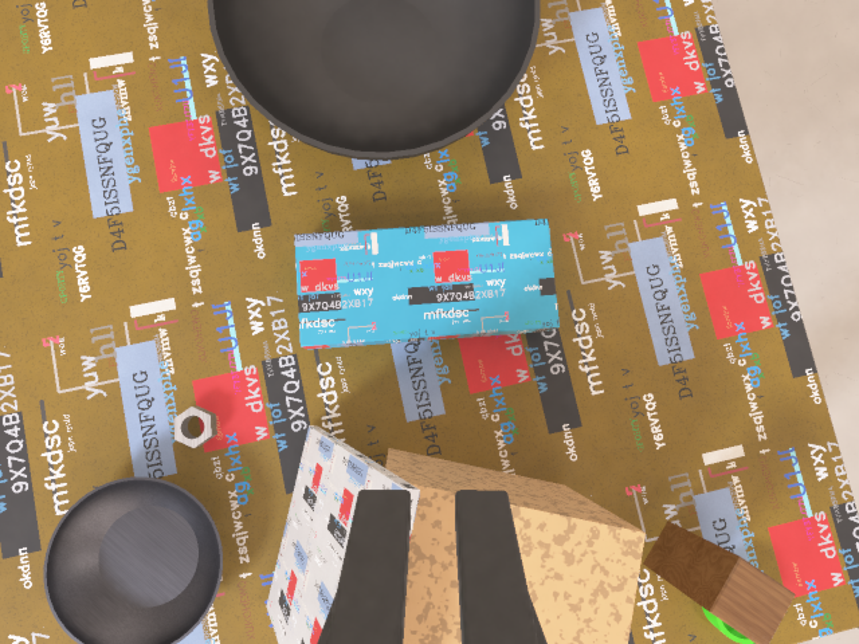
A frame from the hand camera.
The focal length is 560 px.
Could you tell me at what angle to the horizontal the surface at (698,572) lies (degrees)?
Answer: 90
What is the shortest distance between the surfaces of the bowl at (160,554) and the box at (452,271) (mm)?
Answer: 92
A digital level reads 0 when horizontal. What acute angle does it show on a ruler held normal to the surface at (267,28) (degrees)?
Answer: 51
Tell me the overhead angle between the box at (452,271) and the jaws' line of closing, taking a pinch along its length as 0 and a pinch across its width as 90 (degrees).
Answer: 5
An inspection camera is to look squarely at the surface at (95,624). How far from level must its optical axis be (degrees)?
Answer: 45
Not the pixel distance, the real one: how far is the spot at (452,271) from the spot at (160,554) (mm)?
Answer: 217
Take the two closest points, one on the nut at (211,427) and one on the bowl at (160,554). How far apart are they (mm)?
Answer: 20
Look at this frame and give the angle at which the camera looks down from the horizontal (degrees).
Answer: 83
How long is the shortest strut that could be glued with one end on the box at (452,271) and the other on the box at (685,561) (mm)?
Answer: 126
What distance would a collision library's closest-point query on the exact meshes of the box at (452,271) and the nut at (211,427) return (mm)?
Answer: 61
